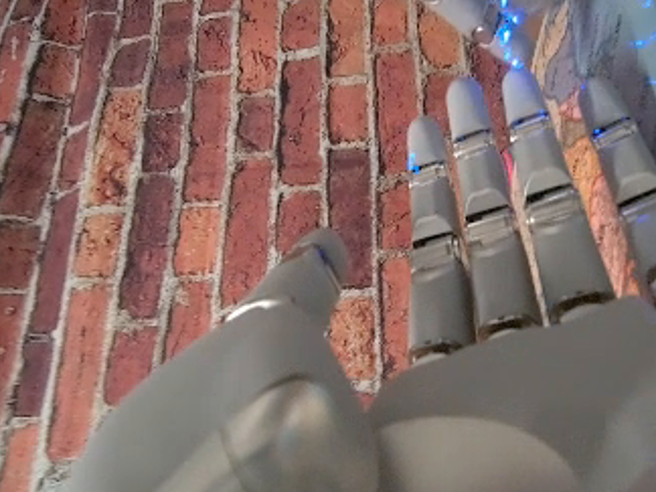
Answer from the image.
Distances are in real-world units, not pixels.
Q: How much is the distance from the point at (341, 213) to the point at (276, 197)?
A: 92 millimeters.
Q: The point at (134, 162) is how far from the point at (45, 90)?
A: 216 millimeters.
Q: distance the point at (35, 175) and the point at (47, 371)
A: 266 millimeters.
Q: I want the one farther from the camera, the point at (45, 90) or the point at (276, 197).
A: The point at (45, 90).
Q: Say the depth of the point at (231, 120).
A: 681 millimeters.
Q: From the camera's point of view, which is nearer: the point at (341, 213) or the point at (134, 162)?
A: The point at (341, 213).
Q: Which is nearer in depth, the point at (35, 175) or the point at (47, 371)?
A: The point at (47, 371).
